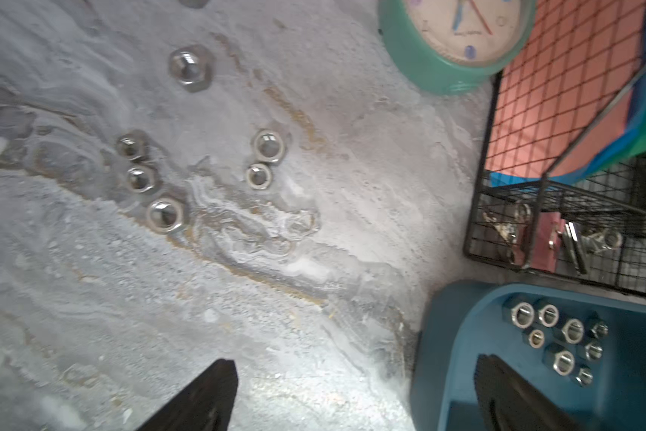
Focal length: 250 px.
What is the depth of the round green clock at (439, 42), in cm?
20.0
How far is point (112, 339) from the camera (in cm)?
18.3
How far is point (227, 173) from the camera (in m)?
0.20
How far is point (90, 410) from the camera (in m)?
0.18
